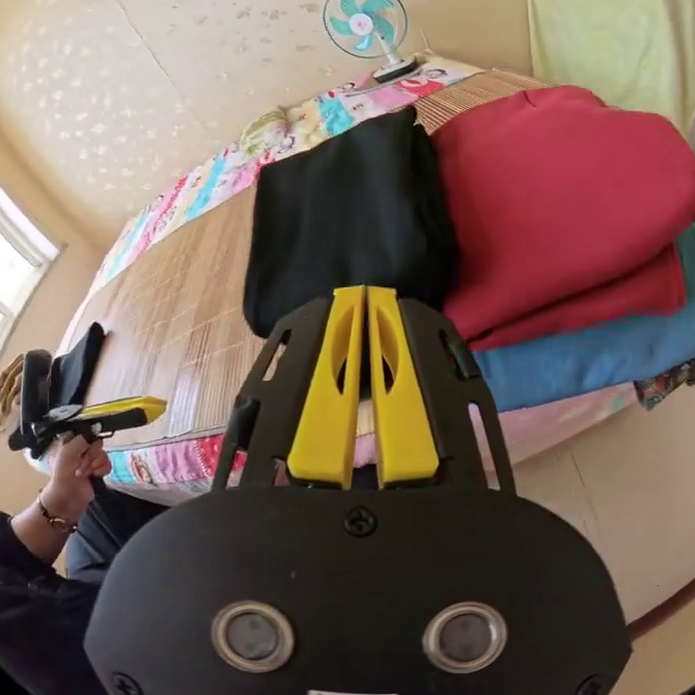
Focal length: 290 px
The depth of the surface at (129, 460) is 51 cm.
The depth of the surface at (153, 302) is 79 cm.
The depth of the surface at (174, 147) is 134 cm.
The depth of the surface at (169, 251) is 93 cm.
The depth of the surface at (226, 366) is 50 cm.
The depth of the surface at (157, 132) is 123 cm.
